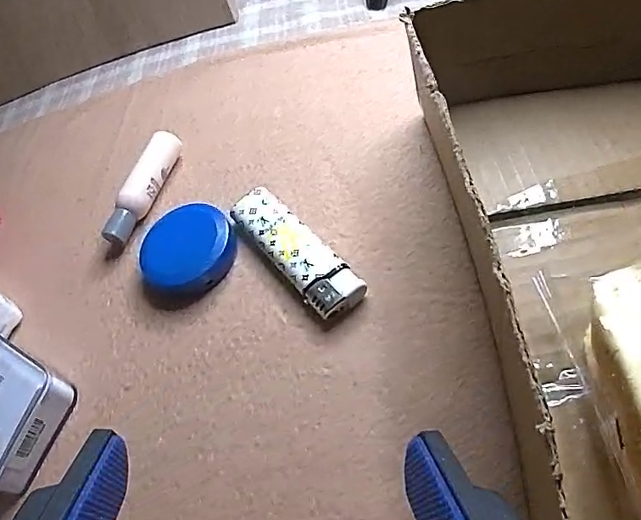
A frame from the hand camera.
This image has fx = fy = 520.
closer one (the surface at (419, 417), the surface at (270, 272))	The surface at (419, 417)
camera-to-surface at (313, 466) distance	19.4 cm
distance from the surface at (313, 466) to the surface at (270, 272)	9.4 cm
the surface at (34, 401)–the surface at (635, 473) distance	24.4 cm
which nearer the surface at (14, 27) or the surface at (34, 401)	The surface at (34, 401)
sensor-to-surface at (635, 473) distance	12.9 cm
